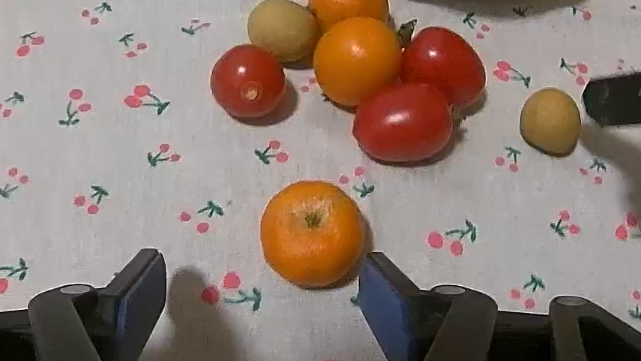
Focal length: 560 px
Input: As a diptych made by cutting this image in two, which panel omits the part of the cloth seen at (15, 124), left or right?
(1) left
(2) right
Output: (2) right
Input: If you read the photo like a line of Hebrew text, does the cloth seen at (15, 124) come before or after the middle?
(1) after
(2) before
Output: (1) after
